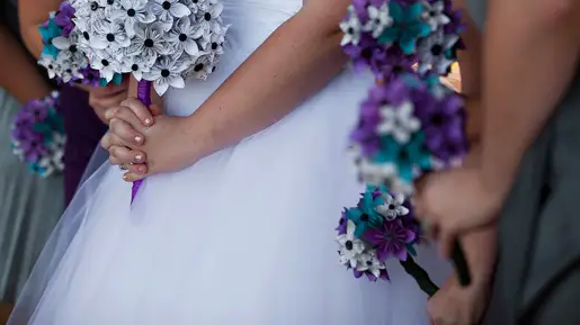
Find the distance between the bouquet stem at (146, 101) and the camera. Use metres. Tell me briefly.
Roughly 1.96 m from the viewpoint.
camera-to-gray dress at (10, 191) minus camera-to-flower bouquet with purple and teal flowers at (410, 136)? Use metres. Tell me briefly.
1.15 m farther.
Quick one: depth of the point at (319, 29)? Use metres. Answer in a sentence.
It's 1.78 m away.
Between the flower bouquet with purple and teal flowers at (410, 136) and the point at (38, 99), what's the distance? Use metres. Tell me briefly.
approx 1.24 m
What's the camera's distance to the small bouquet at (150, 20)? Use metres. Answer in a sentence.
That's 1.83 m.
